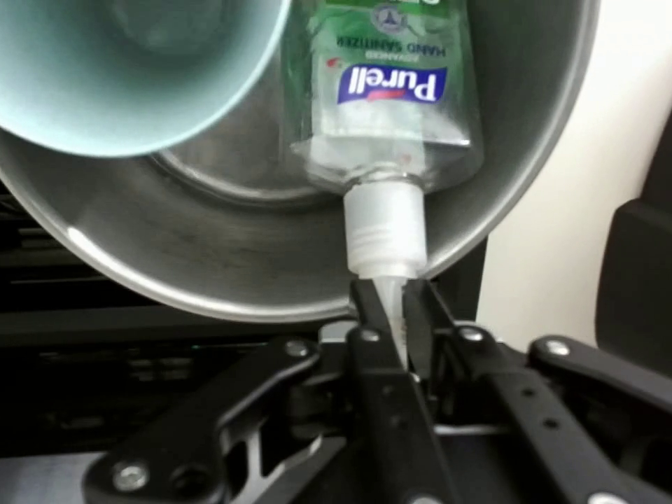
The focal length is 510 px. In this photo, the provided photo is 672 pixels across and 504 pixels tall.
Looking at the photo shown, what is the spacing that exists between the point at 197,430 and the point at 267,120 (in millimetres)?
170

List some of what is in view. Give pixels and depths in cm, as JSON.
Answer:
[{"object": "pump bottle", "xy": [393, 132], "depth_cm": 18.4}, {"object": "steel pot", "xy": [213, 306], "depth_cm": 18.7}]

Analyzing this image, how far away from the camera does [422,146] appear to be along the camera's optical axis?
0.622 feet

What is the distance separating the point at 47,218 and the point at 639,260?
322 mm

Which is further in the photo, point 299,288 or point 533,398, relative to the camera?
point 299,288

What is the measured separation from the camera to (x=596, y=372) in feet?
0.378

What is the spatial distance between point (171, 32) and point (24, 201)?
0.107 metres

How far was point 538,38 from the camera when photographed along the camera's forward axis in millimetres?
185

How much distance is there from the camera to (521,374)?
0.107m

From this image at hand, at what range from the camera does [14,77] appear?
118mm

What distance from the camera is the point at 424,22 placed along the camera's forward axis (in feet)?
0.624

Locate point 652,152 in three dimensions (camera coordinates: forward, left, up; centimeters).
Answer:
(32.4, -18.9, 6.0)

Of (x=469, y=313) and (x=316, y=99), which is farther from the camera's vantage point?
(x=469, y=313)

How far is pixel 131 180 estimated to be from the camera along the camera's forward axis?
0.209m

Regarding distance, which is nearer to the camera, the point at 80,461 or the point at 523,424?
the point at 523,424

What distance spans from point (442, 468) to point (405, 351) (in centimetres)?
8.8

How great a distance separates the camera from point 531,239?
339mm

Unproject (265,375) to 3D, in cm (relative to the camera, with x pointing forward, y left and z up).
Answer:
(11.0, 1.5, -2.7)
